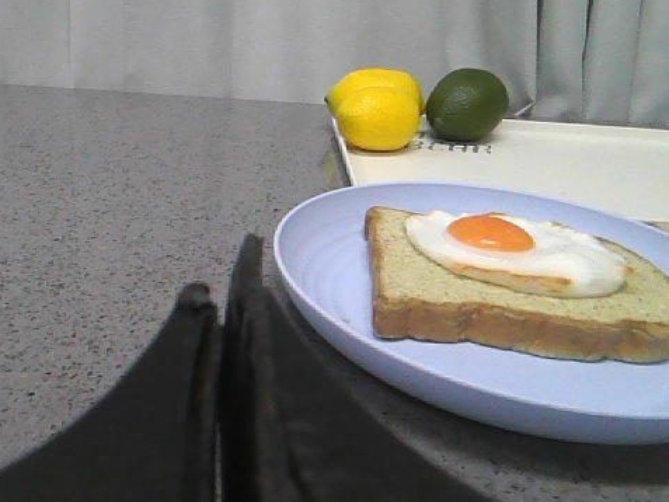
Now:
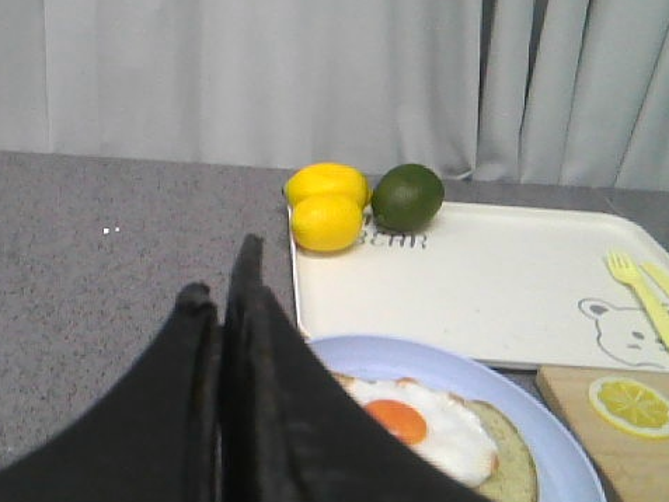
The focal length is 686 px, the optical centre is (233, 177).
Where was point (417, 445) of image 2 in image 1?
[522, 254]
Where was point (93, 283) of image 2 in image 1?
[116, 169]
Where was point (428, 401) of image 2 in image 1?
[530, 226]
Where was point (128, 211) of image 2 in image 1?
[155, 126]
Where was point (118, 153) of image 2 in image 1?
[143, 89]
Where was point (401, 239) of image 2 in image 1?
[463, 147]
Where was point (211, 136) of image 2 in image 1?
[243, 69]
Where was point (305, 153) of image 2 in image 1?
hidden
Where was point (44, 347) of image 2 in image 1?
[59, 208]
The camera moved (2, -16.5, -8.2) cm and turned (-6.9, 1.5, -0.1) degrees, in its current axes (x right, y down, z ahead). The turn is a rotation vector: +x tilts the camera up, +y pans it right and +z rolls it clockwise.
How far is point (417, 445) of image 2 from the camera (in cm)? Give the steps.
Same point in image 1: (522, 254)
Lens distortion: small
Corrected for the turn = (522, 254) rotated by (6.9, -1.5, 0.1) degrees = (499, 171)
Disparity in y = 171 - 445 = -274 px
Pixels from centre = 171 - 177 = -6 px
Depth = (focal length × move down - pixels from centre × move ahead) / disparity = (686 × (-16.5) - (-6) × (-8.2)) / (-274) = (-11319 - 49.2) / (-274) = -11368.2 / (-274) = 41.5 cm
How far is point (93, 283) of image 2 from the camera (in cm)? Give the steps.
Same point in image 1: (116, 169)
Lens distortion: small
Corrected for the turn = (116, 169) rotated by (6.9, -1.5, 0.1) degrees = (96, 85)
Disparity in y = 85 - 283 = -198 px
Pixels from centre = 85 - 177 = -92 px
Depth = (focal length × move down - pixels from centre × move ahead) / disparity = (686 × (-16.5) - (-92) × (-8.2)) / (-198) = (-11319 - 754.4) / (-198) = -12073.4 / (-198) = 61.0 cm
